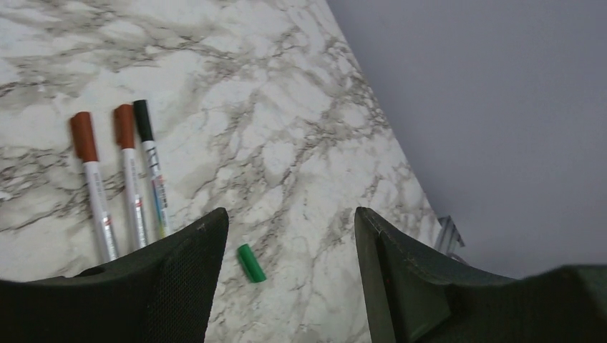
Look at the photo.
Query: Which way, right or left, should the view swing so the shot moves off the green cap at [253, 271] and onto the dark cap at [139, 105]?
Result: Left
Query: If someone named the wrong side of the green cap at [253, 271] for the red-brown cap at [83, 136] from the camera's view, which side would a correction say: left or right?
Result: Left
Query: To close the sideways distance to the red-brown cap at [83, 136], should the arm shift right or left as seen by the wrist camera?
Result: Left
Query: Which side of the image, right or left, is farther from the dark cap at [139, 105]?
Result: Right
